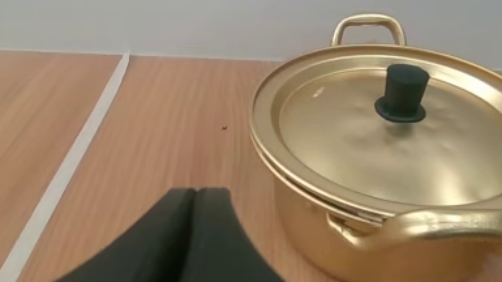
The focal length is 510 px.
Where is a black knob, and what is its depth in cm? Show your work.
Position in the image: (407, 81)
Edge pixels: (399, 122), (403, 65)
Apparent span = sqrt((403 - 399)**2 + (122 - 65)**2) = 57 px
Physical span ~ 3.1 cm
Depth = focal length * physical span / apparent span = 510 * 3.1 / 57 = 27.7 cm
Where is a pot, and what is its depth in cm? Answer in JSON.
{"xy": [410, 159], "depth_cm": 25.3}
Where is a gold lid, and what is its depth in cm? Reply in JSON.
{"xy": [488, 148], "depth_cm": 26.5}
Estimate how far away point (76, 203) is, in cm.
32.7
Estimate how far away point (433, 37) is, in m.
0.48
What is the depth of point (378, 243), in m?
0.21
